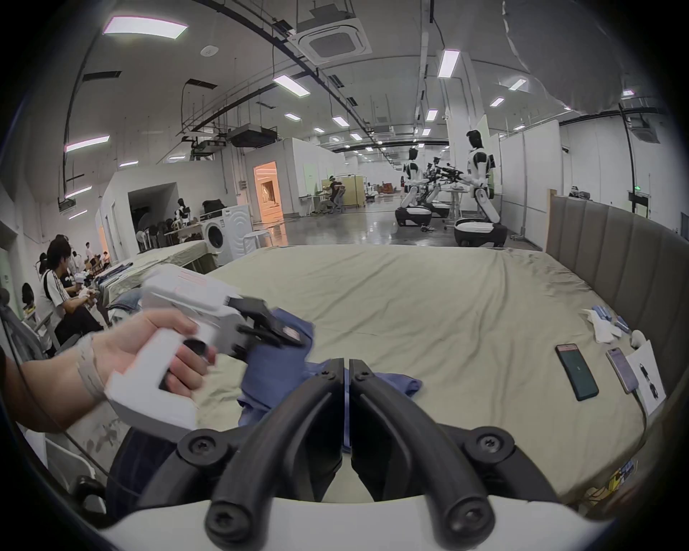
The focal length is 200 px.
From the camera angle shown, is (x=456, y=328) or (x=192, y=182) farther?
(x=192, y=182)

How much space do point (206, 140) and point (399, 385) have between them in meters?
8.299

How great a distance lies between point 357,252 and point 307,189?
24.187 feet

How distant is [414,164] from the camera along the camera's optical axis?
3.351 meters

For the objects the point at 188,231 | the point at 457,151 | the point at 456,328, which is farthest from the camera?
the point at 457,151

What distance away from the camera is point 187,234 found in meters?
2.789

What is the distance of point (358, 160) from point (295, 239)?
5.125 meters

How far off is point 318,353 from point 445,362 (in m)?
0.269

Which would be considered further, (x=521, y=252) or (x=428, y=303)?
(x=521, y=252)

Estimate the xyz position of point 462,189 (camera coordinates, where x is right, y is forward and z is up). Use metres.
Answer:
(2.147, 3.131, 1.571)

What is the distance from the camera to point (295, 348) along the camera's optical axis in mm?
249

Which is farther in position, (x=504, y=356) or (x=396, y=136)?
(x=396, y=136)

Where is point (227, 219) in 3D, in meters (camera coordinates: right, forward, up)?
(-1.637, 2.487, 0.789)

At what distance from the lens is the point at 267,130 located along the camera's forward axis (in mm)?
5844

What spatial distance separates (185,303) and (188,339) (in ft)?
0.125

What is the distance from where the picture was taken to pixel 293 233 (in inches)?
192.01

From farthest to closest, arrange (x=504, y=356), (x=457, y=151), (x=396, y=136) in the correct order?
(x=396, y=136) → (x=457, y=151) → (x=504, y=356)

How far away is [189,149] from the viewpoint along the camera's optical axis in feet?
16.361

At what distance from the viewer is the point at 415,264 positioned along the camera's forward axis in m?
0.851

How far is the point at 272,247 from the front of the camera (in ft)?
4.638

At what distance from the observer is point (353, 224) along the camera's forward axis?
495.0 centimetres

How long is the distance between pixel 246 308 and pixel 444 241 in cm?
309.0

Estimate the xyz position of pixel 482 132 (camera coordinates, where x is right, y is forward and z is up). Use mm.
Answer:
(2450, 2470, 2546)
